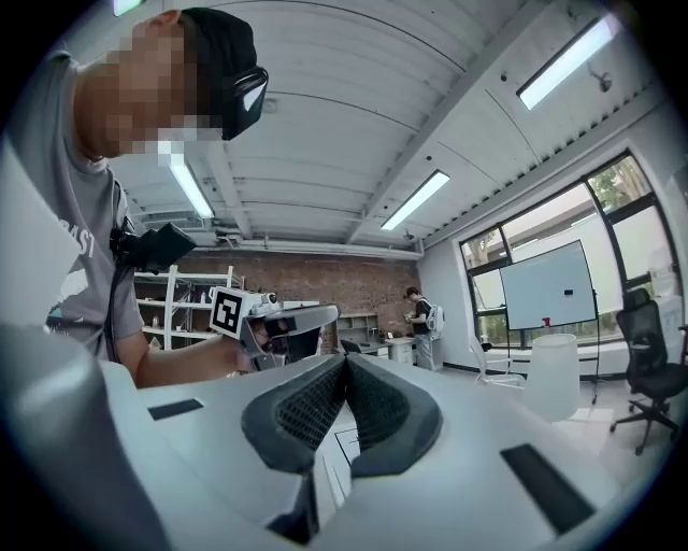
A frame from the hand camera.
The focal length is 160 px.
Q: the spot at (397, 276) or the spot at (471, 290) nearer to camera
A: spot at (471, 290)
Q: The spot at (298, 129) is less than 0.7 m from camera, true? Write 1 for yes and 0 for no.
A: 0
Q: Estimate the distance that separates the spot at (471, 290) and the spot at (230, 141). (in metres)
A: 4.3
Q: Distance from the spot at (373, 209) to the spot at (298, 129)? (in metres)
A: 1.4
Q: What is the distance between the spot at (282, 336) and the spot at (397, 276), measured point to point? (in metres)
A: 3.7
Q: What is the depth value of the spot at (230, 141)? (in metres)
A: 1.1
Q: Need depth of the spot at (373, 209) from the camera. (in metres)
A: 2.2
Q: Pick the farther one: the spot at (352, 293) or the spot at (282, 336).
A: spot at (352, 293)
